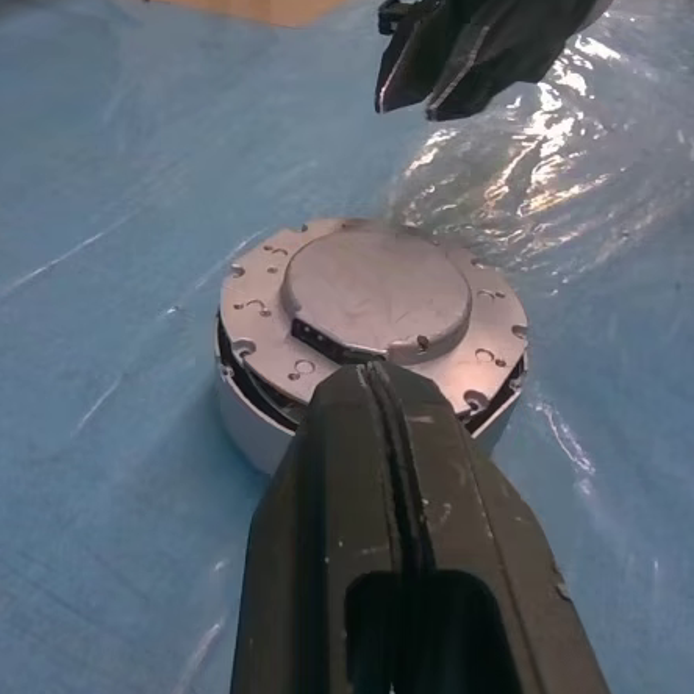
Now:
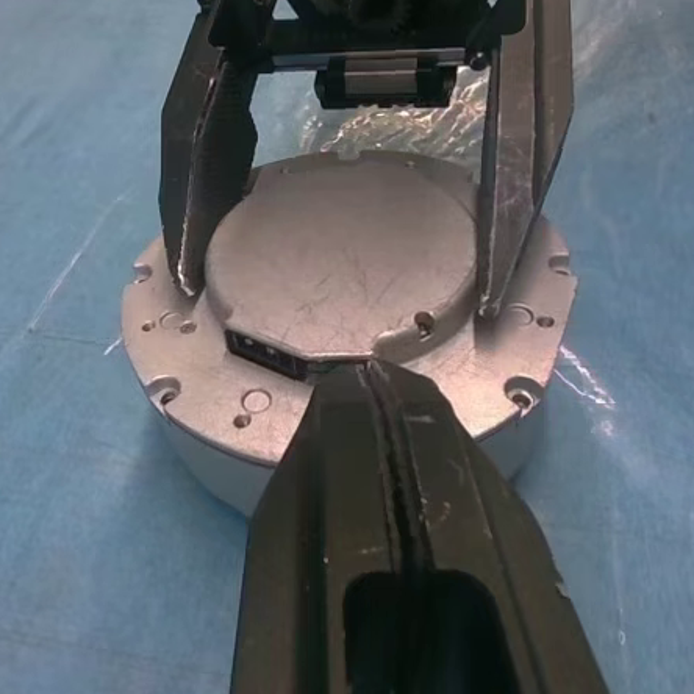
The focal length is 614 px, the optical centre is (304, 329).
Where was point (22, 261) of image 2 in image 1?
[180, 259]
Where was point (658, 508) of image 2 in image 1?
[608, 546]
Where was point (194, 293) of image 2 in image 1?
moved
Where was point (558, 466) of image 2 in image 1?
[544, 501]
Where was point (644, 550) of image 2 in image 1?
[590, 569]
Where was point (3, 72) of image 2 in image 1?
[183, 114]
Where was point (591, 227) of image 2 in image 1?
[610, 350]
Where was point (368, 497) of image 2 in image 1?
on the gripper
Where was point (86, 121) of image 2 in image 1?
[243, 169]
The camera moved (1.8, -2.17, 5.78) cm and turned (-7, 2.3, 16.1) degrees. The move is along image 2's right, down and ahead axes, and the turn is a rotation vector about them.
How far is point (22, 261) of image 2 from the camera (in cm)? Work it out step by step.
Same point in image 1: (180, 259)
Lens distortion: small
With the camera's turn undone = (180, 259) rotated by (7, -2.3, -16.1) degrees = (126, 224)
Parallax in x = 126 - 22 = 104 px
Pixels from centre = 126 - 304 = -178 px
Depth = (focal length * move right - pixels from centre * move ahead) / parallax = (614 * 1.8 - (-178) * 5.78) / 104 = (1105.2 - (-1028.84)) / 104 = 2134.04 / 104 = 20.5 cm
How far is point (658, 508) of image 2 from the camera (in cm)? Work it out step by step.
Same point in image 1: (608, 546)
Lens distortion: small
With the camera's turn undone = (608, 546) rotated by (7, -2.3, -16.1) degrees = (606, 378)
Parallax in y = 378 - 508 = -130 px
Pixels from centre = 378 - 329 = 49 px
Depth = (focal length * move down - pixels from centre * move ahead) / parallax = (614 * (-2.17) - 49 * 5.78) / (-130) = (-1332.38 - 283.22) / (-130) = -1615.6 / (-130) = 12.4 cm
